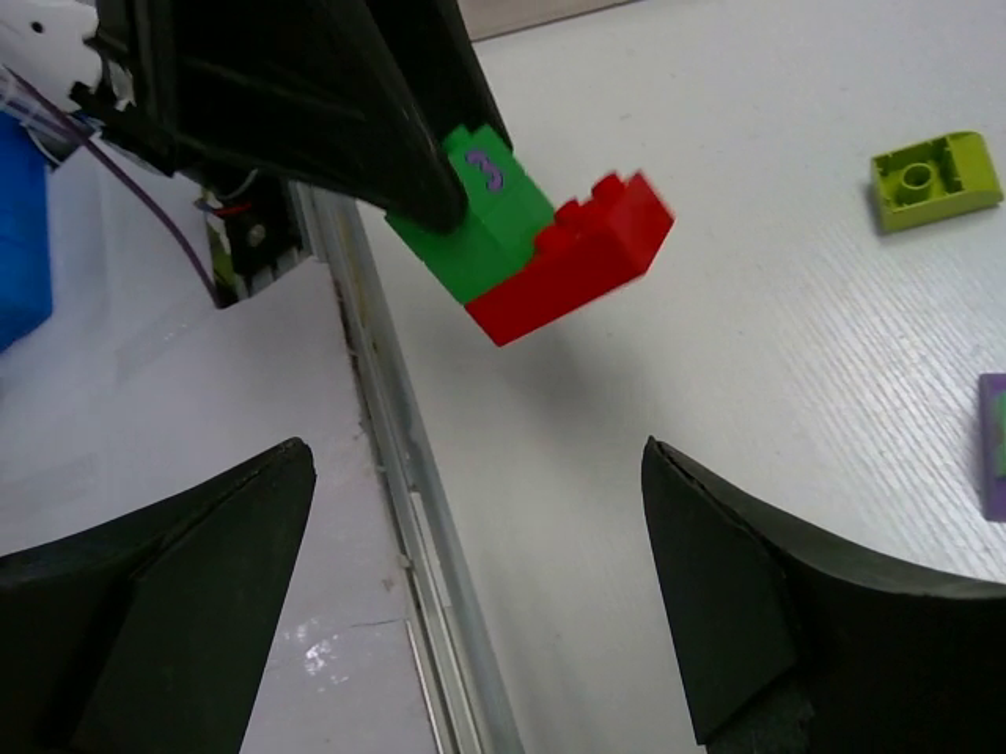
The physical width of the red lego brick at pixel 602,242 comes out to 25 mm.
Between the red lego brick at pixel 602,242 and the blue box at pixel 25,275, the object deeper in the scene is the blue box.
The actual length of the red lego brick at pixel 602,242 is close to 68 mm.
